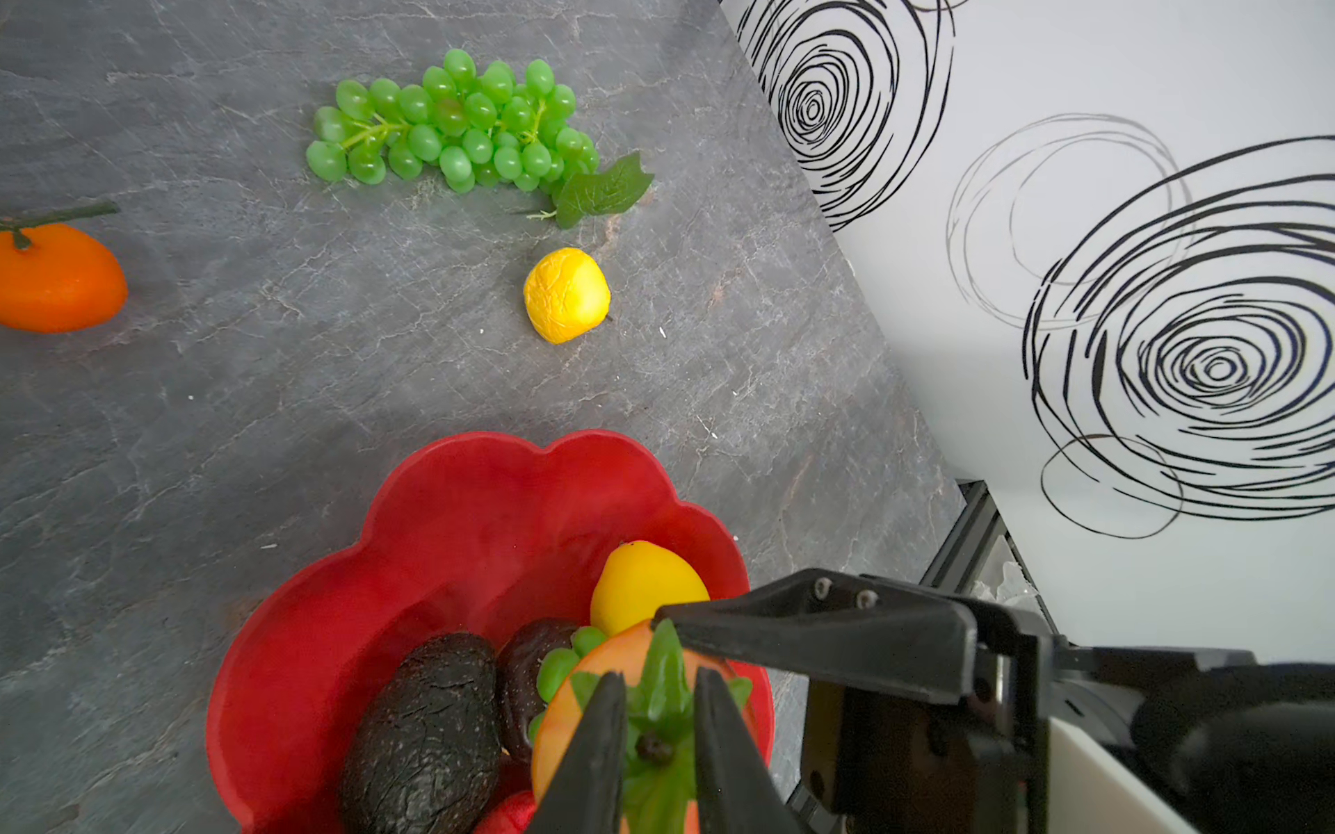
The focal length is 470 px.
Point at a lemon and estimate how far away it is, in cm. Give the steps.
Pixel: (567, 297)
Opposite edges: (527, 313), (603, 275)
Span in pixels = sqrt((603 - 527)^2 + (313 - 275)^2) = 85 px
True span: about 5.3 cm
Depth = focal length * true span / span in pixels = 470 * 5.3 / 85 = 29.3 cm
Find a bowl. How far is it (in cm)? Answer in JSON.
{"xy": [498, 519], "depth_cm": 25.0}
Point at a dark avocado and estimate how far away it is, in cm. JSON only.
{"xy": [424, 759], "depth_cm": 17.4}
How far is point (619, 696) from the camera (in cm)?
8.3
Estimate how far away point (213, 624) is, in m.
0.194
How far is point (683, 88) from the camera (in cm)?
49.9
